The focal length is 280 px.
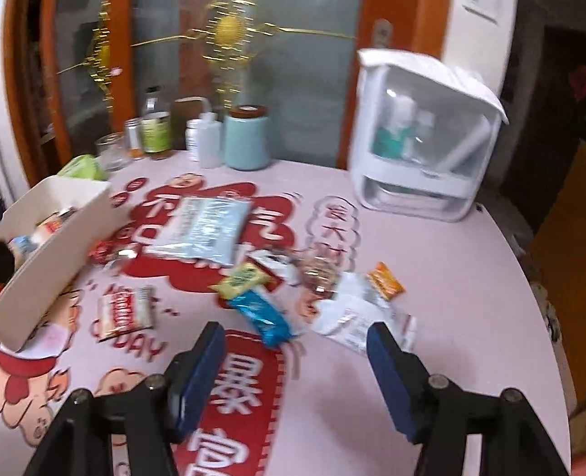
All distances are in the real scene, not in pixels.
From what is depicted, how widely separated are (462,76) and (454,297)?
38.0 cm

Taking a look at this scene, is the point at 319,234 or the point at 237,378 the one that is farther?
the point at 319,234

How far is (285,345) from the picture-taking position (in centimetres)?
29.5

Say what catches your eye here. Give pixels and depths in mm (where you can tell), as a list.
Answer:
- white bag [357,318]: 273 mm
- large pale blue pack [202,230]: 401 mm
- white bin [54,255]
- blue wrapper [265,316]: 302 mm
- orange packet [384,282]: 350 mm
- glass [111,155]

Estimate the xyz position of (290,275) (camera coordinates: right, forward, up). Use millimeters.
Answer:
(-3, 364, -49)

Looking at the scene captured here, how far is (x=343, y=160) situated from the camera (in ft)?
2.20

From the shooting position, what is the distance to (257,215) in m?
0.48

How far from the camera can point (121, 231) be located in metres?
0.42

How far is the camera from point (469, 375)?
0.863 feet

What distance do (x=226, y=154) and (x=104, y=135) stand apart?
58.2 cm

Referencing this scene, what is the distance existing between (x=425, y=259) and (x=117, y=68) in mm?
912

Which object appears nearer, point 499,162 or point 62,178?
point 62,178

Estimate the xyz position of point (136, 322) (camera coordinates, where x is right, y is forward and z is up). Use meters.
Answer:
(-0.187, 0.282, -0.098)

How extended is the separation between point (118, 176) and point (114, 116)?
268 mm

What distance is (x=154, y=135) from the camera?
1.989 ft

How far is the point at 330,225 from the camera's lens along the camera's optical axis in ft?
1.55

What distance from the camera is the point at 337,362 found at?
282mm

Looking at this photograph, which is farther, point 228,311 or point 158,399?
point 228,311
